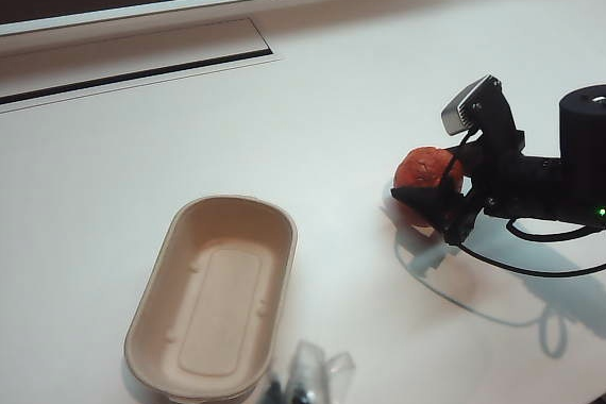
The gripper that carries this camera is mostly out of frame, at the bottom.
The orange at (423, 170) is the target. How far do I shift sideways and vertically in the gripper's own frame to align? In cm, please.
right 10.0 cm and down 12.6 cm
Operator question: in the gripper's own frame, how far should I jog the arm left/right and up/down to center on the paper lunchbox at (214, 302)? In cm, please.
left 10.2 cm and down 21.5 cm
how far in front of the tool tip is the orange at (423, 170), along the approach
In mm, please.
386 mm
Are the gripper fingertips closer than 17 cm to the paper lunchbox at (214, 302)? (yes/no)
no
